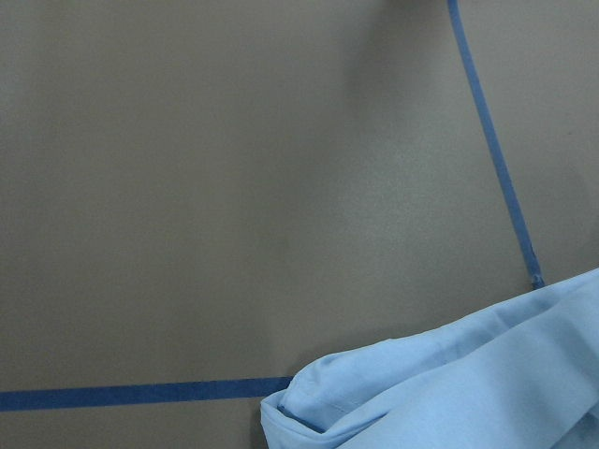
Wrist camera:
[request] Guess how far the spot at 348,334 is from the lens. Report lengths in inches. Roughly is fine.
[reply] Looking through the camera, the spot at 348,334 is about 11 in away.
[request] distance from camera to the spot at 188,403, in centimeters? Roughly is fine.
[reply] The range from the camera to the spot at 188,403 is 24 cm.
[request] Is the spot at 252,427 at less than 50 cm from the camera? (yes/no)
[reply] yes
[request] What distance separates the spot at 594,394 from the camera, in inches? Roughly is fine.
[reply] Seen from the camera, the spot at 594,394 lies at a depth of 10 in.
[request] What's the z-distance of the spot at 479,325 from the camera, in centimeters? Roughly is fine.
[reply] The depth of the spot at 479,325 is 27 cm.
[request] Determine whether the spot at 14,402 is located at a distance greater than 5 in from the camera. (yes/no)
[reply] yes
